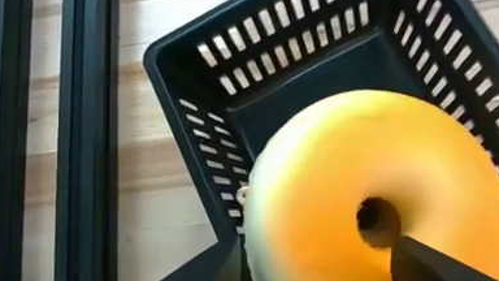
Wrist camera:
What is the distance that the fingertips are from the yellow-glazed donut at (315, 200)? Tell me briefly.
The yellow-glazed donut sits 1.3 cm from the gripper's fingertips.
